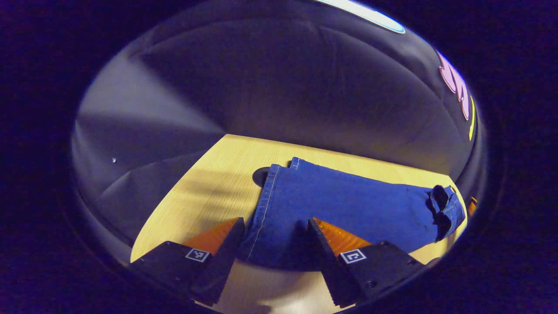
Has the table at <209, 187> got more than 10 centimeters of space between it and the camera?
yes

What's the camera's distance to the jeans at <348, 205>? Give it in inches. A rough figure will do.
7

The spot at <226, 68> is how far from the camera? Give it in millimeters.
175

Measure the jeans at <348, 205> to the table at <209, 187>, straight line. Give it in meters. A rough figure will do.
0.22

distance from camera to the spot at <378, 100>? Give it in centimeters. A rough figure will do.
19

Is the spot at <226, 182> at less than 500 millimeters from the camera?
yes

